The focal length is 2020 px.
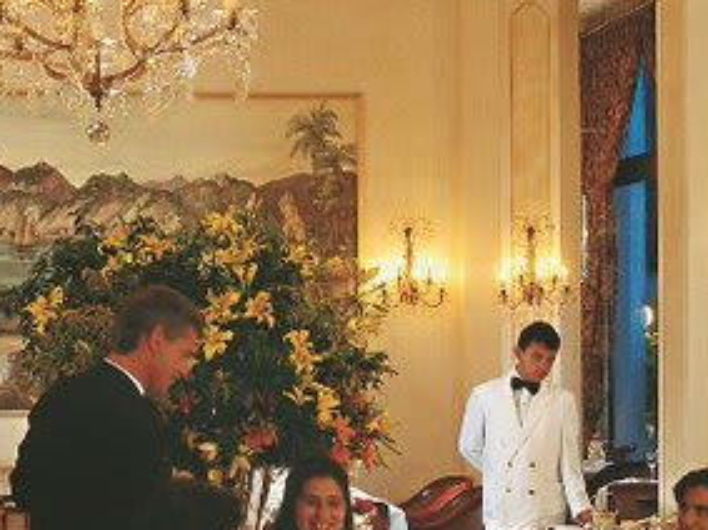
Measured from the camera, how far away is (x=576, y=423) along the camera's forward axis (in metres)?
11.2

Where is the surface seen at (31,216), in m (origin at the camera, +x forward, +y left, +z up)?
(13.90, 2.22, 0.34)

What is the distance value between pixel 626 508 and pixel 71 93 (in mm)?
4591

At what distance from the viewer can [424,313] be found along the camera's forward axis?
14479 mm

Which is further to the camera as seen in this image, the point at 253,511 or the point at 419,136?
the point at 419,136

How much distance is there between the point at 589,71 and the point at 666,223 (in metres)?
8.17

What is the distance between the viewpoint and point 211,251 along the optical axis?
597 cm

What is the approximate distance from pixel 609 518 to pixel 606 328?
24.7 ft

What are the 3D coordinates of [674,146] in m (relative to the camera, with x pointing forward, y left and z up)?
(9.94, -1.56, 0.58)

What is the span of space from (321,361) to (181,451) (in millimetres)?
493

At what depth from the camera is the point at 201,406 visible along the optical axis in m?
5.78

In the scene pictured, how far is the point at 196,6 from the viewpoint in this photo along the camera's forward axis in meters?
9.69

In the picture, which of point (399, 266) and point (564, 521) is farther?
point (399, 266)

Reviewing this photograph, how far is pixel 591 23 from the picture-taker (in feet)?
59.2

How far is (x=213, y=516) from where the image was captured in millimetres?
4887

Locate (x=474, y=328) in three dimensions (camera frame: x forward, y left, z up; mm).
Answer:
(14422, -854, -456)

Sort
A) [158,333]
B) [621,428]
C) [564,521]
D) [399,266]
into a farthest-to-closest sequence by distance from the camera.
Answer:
[621,428] → [399,266] → [564,521] → [158,333]

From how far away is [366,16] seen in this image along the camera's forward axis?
14.5 metres

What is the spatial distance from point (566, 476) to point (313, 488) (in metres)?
4.98

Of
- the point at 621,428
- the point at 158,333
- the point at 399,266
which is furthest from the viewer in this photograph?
the point at 621,428

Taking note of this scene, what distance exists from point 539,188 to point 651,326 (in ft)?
11.1

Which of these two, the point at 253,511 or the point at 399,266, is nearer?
the point at 253,511

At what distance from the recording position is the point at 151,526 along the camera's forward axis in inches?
190
